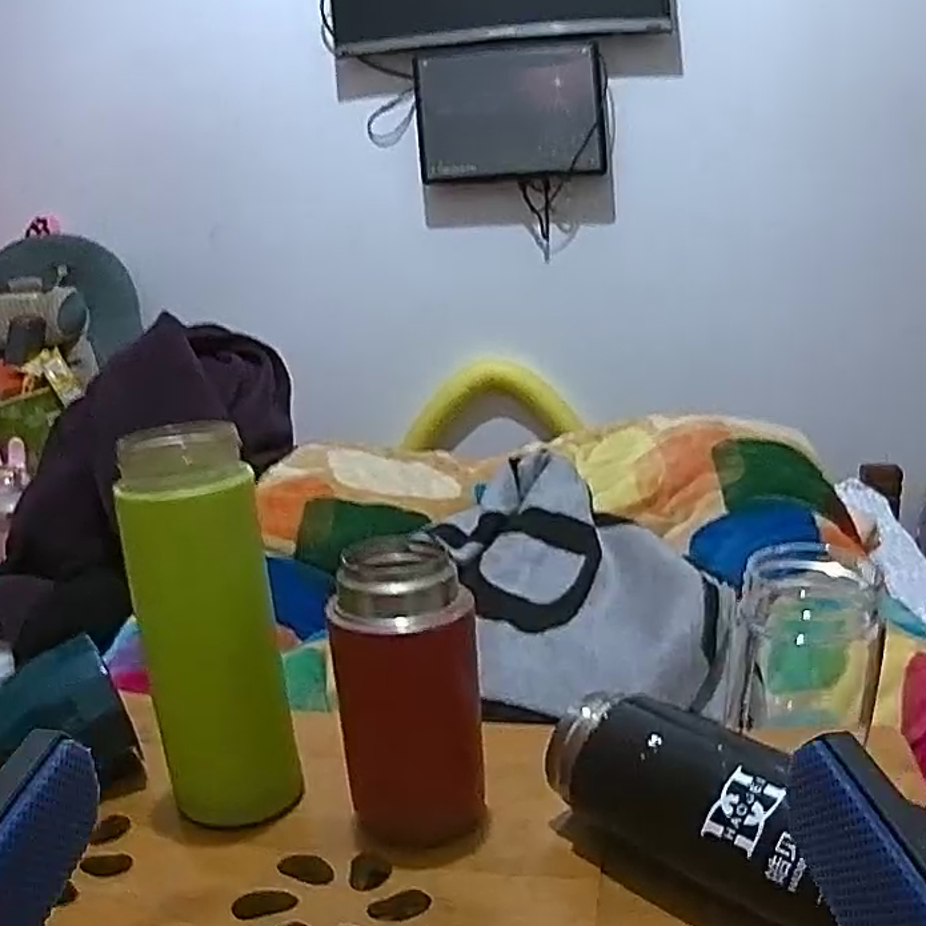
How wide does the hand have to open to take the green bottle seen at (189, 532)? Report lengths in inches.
Around 2.4 in across.
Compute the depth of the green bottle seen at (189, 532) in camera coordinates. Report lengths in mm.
About 324 mm.
